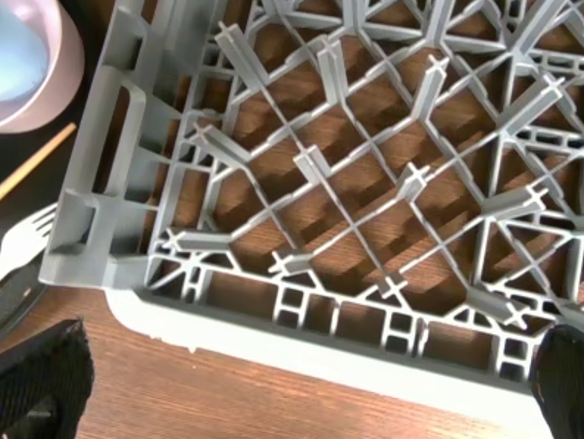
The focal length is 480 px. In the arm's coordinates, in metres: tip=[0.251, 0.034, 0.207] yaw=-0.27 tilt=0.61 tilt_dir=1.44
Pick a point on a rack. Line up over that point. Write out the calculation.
Rack: at (437, 130)
Where the gripper would land: (350, 286)
Offset right in the image ≈ 0.059 m
Offset up in the image ≈ 0.101 m
Image right, in the arm's axes = (cos(yaw), sin(yaw)) = (cos(-0.27), sin(-0.27)) = (0.964, -0.267)
Image up, in the arm's axes = (-sin(yaw), cos(yaw)) = (0.267, 0.964)
Move = offset right × image right + offset up × image up = 0.059 × (0.964, -0.267) + 0.101 × (0.267, 0.964) = (0.084, 0.082) m
Goal = tip + move = (0.251, 0.034) + (0.084, 0.082) = (0.335, 0.116) m
Distance to move = √(0.084² + 0.082²) = 0.117 m
Lined up already (within 0.02 m)? 0.117 ≥ 0.02, so no
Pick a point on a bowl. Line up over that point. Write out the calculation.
Bowl: at (65, 74)
Where the gripper would land: (350, 286)
Offset right in the image ≈ -0.195 m
Offset up in the image ≈ 0.142 m
Image right, in the arm's axes = (cos(yaw), sin(yaw)) = (cos(-0.27), sin(-0.27)) = (0.964, -0.267)
Image up, in the arm's axes = (-sin(yaw), cos(yaw)) = (0.267, 0.964)
Move = offset right × image right + offset up × image up = -0.195 × (0.964, -0.267) + 0.142 × (0.267, 0.964) = (-0.150, 0.189) m
Goal = tip + move = (0.251, 0.034) + (-0.150, 0.189) = (0.101, 0.223) m
Distance to move = √((-0.150)² + 0.189²) = 0.241 m
Lined up already (within 0.02 m)? 0.241 ≥ 0.02, so no
